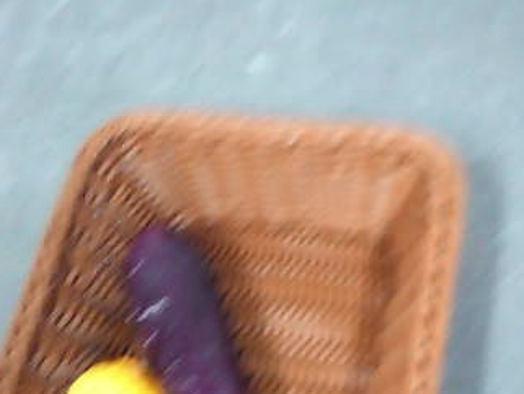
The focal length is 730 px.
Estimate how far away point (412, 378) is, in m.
0.300
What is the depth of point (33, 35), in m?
0.495
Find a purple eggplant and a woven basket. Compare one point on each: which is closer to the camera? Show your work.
Purple eggplant: at (177, 314), depth ≈ 34.0 cm
Woven basket: at (325, 226), depth ≈ 39.7 cm
Comparison: 34.0 < 39.7
Closer: purple eggplant
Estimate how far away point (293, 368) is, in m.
0.373
